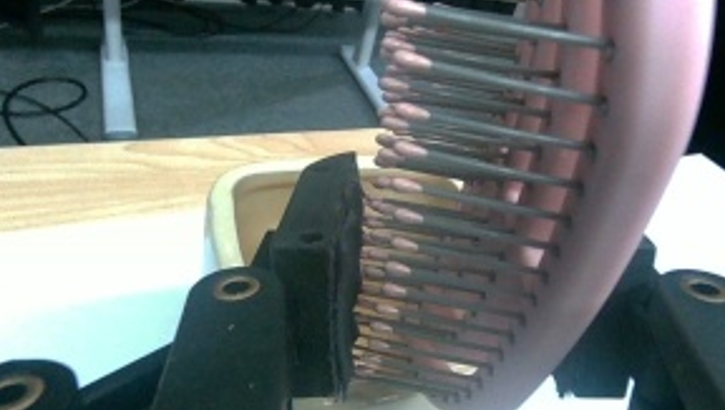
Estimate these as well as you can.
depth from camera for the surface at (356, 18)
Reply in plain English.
The surface at (356, 18) sits about 7.0ft away.

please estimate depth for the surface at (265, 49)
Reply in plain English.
Close to 5.8ft.

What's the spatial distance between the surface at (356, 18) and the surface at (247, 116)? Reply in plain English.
About 2.9ft, straight-line.

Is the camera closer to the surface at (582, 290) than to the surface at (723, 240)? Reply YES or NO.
YES

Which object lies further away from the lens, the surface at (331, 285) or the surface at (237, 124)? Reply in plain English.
I'd go with the surface at (237, 124).

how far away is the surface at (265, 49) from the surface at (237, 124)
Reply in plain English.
~1.5ft

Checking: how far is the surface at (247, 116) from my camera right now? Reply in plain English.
I'd say 4.8ft.

